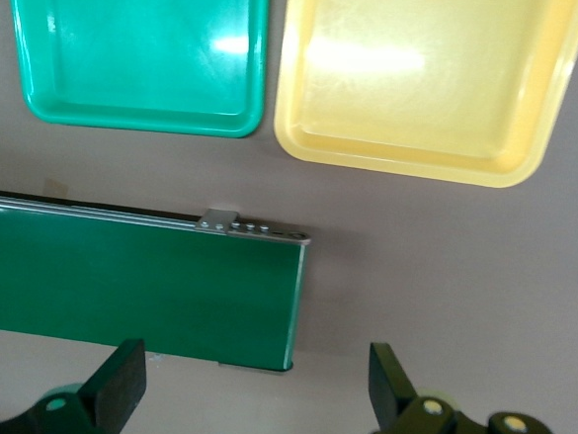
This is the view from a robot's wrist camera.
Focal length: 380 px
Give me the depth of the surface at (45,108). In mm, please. 401 mm.
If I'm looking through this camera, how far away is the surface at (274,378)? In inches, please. 20.0 in.
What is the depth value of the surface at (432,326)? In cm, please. 46.7 cm.
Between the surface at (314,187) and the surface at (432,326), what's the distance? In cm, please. 22.6 cm.
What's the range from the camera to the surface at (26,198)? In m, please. 0.456 m.
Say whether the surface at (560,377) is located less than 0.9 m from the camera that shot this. Yes.
